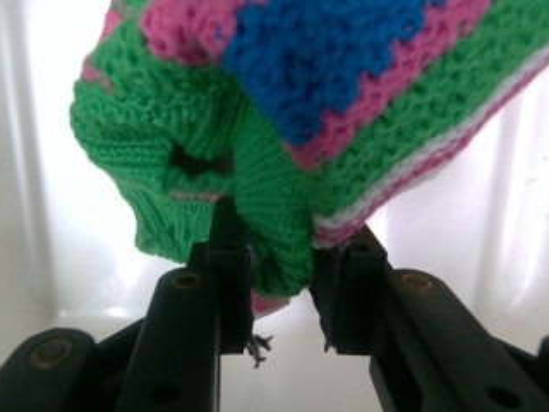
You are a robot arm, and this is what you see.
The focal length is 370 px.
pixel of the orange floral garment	No orange floral garment visible.
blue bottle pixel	Not in this picture.
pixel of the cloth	[326, 95]
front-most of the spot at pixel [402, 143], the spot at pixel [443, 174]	The spot at pixel [402, 143].
